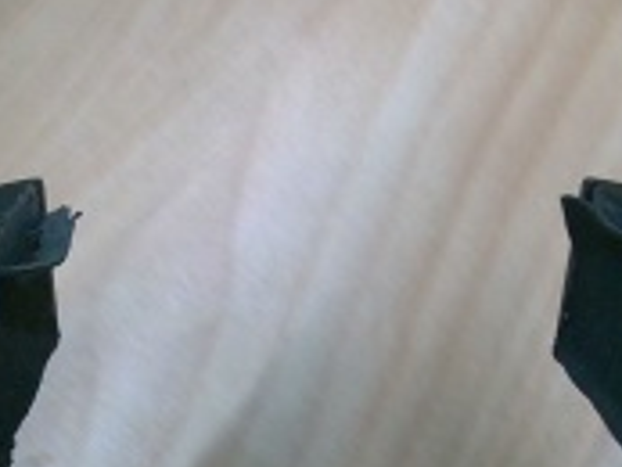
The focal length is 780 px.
**Question:** From where this photo was taken, how far away is the point at (x=386, y=95) (mm)? A rough figure will do. Just the number.
**Answer:** 158

**Question:** Tell me how far into the scene the point at (x=231, y=271) sits, measured from the camera. Answer in mm. A rough figure will do. Just the number.
**Answer:** 141

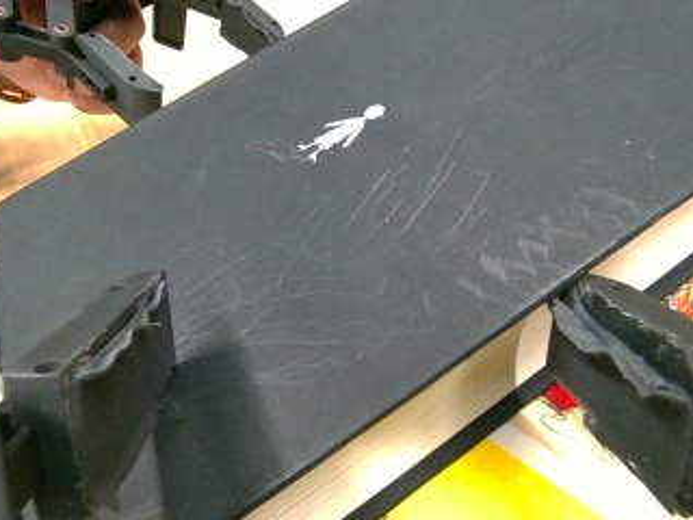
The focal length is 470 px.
**Question:** From where this photo was taken, how far away is the point at (x=527, y=135) (mm)? A rough figure will do. Just the number.
**Answer:** 105

**Question:** Tell me how far into the scene the point at (x=282, y=423) sits, measured from the camera. Answer in mm. A rough figure will do. Just the number.
**Answer:** 79

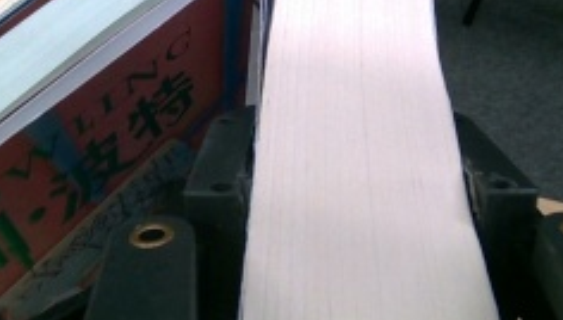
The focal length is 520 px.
**Question:** From where this photo was taken, how far away is the point at (x=75, y=182) (mm)? A rough figure will do. Just the number.
**Answer:** 141

**Question:** Tell me how far into the scene the point at (x=535, y=48) sits, measured from the camera. Answer in mm. A rough figure will do. Just the number.
**Answer:** 1324

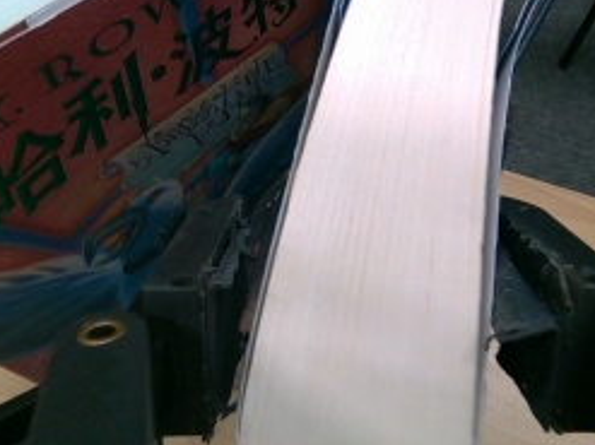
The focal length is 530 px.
**Question:** From where this photo was taken, how far away is the point at (x=574, y=114) (mm)? A rough figure will do. Just the number.
**Answer:** 1220

**Question:** Tell me how far into the scene the point at (x=145, y=58) sits, measured from the camera. Answer in mm. A rough figure will do. Just the number.
**Answer:** 141

